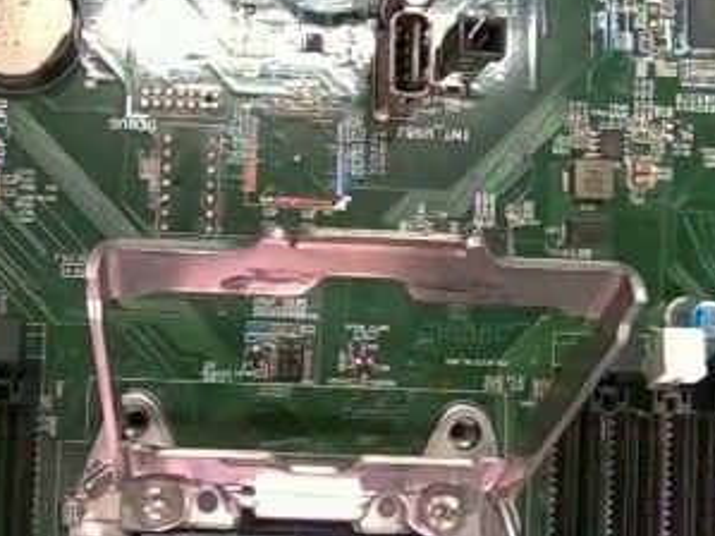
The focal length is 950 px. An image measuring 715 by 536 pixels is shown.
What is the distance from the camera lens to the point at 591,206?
172mm

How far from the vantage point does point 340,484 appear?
0.512 feet

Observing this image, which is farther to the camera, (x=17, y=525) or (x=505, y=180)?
(x=505, y=180)

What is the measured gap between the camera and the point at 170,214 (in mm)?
160

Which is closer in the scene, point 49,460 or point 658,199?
point 49,460

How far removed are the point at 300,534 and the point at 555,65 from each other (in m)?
0.092

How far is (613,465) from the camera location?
164 millimetres

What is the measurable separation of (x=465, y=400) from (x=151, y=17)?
0.085m

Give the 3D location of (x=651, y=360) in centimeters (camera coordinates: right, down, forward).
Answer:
(4.6, 1.5, 15.5)

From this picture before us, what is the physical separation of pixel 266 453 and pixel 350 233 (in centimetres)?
3.9

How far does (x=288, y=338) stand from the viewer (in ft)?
0.528

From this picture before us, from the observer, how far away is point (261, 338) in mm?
160

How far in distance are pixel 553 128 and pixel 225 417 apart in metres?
0.076

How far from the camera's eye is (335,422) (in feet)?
0.529

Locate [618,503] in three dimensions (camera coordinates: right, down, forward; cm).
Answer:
(4.3, 4.0, 16.4)

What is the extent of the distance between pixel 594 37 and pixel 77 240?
97mm

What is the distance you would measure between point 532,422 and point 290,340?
0.044 metres

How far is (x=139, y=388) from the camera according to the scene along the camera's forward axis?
15.6 centimetres

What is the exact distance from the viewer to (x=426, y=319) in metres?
0.165

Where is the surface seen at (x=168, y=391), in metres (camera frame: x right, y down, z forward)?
(-0.032, 0.021, 0.157)
